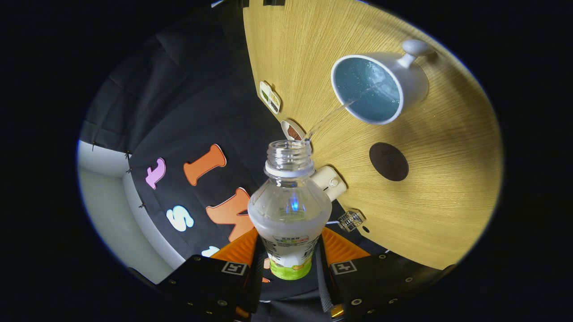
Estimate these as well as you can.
depth reading for the point at (193, 90): 86.5 centimetres
the point at (254, 97) vs the point at (272, 193) nearer camera: the point at (272, 193)
estimated 3D distance, the point at (171, 173) to the point at (242, 61): 117.8 centimetres
range to the point at (362, 161): 38.4 centimetres
measured depth of the point at (242, 61): 88.9 centimetres
camera range to the point at (224, 121): 84.2 centimetres
3D dist the point at (254, 97) to the point at (224, 121): 27.0 centimetres
the point at (171, 173) distance from lens: 79.2 centimetres
